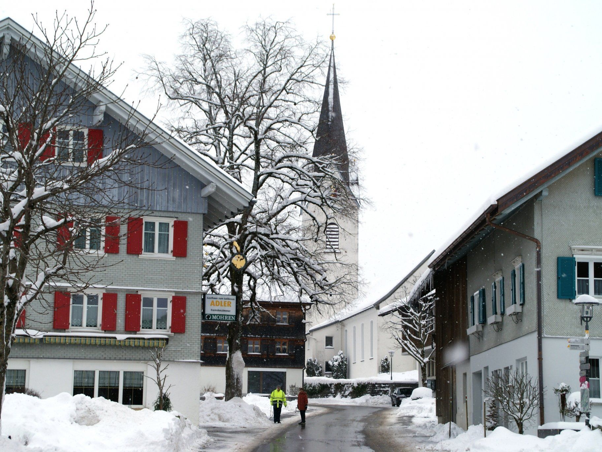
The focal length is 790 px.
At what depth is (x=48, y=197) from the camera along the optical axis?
11938mm

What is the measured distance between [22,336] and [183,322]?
15.3ft

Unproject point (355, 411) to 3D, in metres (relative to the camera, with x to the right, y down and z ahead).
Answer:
(2.99, 10.20, 43.59)

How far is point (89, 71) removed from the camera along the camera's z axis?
13.1 meters

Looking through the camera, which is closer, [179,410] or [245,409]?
[179,410]

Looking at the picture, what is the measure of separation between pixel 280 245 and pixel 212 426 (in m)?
7.53

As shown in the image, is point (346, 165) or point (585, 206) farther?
point (346, 165)

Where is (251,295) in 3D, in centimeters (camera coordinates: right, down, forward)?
(-204, 284, 3269)

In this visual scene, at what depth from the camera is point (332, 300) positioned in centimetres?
3369

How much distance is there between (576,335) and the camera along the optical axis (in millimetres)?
17922

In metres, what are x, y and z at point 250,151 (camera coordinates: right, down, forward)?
(-2.03, -2.99, 32.00)

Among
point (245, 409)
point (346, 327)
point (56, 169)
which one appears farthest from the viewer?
point (346, 327)

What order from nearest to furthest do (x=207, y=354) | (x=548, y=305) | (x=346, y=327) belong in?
(x=548, y=305) < (x=207, y=354) < (x=346, y=327)

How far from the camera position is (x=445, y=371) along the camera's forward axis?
31.4 m

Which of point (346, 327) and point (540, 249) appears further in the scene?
point (346, 327)

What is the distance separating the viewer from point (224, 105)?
31.8 m

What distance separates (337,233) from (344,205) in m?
43.6

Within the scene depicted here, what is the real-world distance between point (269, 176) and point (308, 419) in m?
10.5

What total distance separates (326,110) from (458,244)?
67.7 ft

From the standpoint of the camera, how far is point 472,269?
25828 mm

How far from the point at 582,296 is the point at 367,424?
55.9 ft

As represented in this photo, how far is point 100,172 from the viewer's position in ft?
38.9

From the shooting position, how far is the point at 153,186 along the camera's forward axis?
78.8 feet
